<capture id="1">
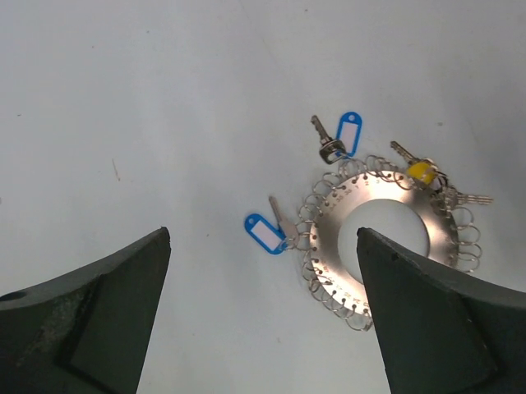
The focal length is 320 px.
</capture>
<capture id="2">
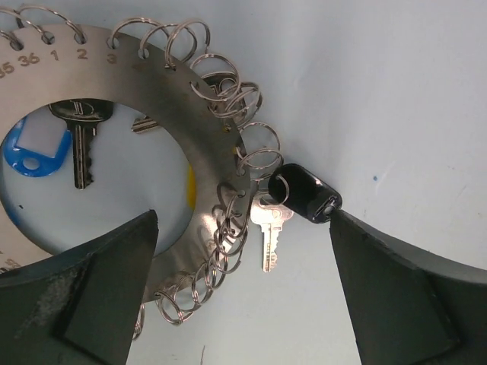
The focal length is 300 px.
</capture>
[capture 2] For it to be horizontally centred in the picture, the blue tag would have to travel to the right.
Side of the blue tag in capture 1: right.
